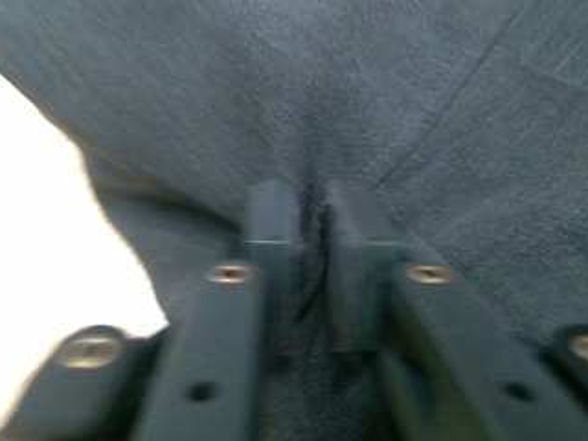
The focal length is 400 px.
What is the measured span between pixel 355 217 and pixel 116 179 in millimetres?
83

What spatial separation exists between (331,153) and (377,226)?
0.044 metres

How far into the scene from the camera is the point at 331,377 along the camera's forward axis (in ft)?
0.308

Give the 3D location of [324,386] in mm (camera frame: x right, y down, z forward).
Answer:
(7, 39, 94)

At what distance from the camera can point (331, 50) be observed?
0.137m

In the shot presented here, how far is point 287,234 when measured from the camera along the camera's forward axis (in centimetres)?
8.7

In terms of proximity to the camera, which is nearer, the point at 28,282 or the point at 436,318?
the point at 436,318

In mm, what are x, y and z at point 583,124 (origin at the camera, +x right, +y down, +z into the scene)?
(85, -29, 120)

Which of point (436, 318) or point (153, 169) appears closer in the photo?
point (436, 318)

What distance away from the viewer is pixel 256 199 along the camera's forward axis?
0.102 meters

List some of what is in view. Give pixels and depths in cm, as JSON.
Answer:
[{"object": "skirt", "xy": [445, 138], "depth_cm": 12.4}]

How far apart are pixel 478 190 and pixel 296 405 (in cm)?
7.8

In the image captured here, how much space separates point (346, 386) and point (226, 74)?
104 mm

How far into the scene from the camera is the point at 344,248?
8.4 cm

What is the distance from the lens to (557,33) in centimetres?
13.2

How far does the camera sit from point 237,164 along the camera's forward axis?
0.412 feet

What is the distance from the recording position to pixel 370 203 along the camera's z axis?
0.327ft
